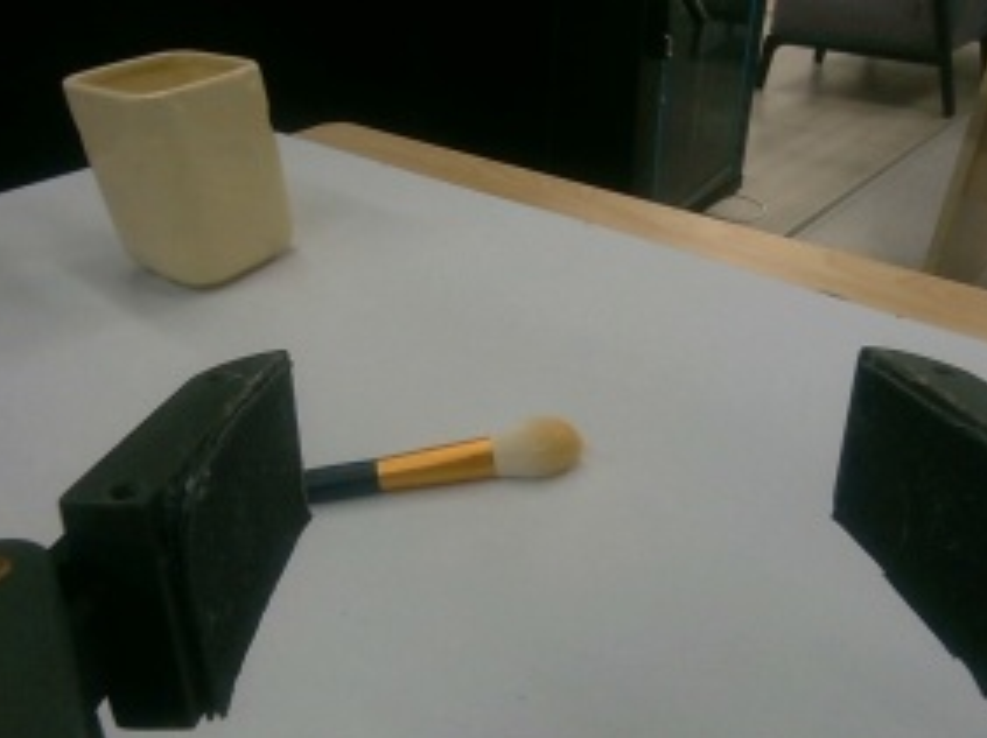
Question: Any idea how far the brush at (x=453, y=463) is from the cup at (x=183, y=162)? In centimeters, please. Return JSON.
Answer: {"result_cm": 23.3}

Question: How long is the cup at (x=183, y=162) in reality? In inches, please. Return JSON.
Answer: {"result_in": 5.6}

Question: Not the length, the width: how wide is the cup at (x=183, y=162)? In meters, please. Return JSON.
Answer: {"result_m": 0.102}

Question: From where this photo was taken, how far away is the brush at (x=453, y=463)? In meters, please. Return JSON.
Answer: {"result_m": 0.298}

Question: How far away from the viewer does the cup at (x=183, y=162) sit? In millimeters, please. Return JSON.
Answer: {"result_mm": 395}

